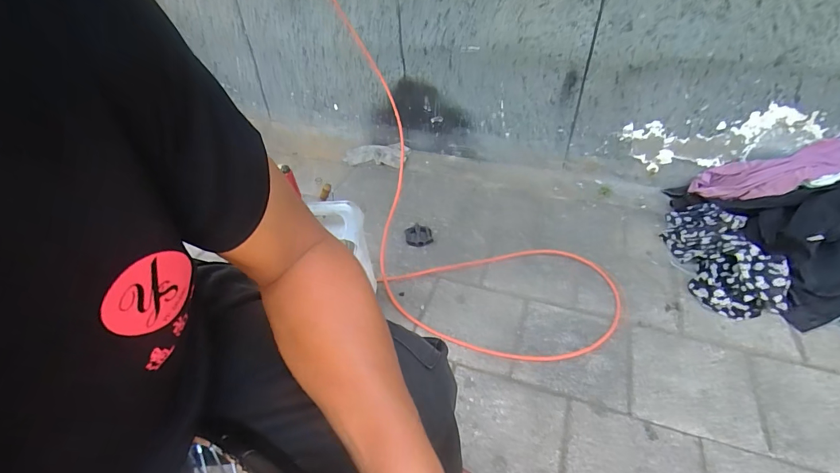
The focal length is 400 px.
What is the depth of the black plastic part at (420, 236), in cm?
121.3
